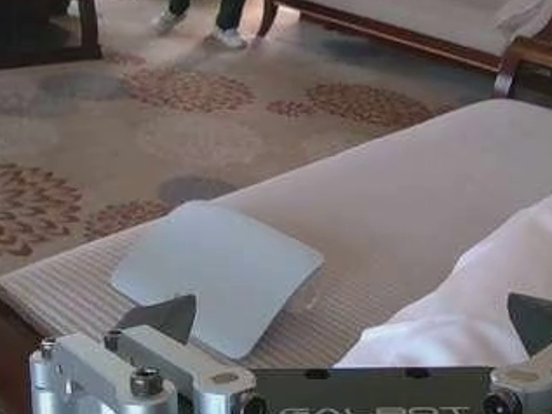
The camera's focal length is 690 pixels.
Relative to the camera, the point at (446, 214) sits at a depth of 1.034 m.
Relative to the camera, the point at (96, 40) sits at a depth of 2.974 m.
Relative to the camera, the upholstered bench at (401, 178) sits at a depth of 1.139 m.
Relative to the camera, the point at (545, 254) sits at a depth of 0.500 m.
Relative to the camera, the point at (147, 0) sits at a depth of 4.231 m.
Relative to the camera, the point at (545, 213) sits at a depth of 0.589 m.
